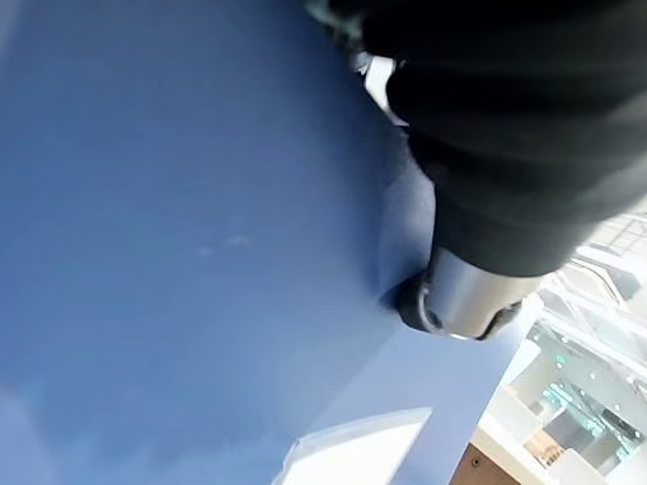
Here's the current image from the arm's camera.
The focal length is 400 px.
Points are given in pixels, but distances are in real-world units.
The distance of the point at (90,310) from the point at (1,332) is about 1.2 centimeters.
From the look of it, the point at (318,400) is 10.5 centimeters from the camera.
Along the camera's viewing axis, the point at (1,332) is 5.9 centimeters out.
The depth of the point at (505,193) is 6.3 centimeters.
The distance between the camera and the point at (354,99) comes out to 8.4 centimeters.
The distance from the camera to the point at (90,310) is 6.5 centimeters.
Straight-line distance, the point at (505,193) to the point at (294,354): 5.9 centimeters.
From the point at (318,400) to the point at (354,99) it is 7.6 centimeters.
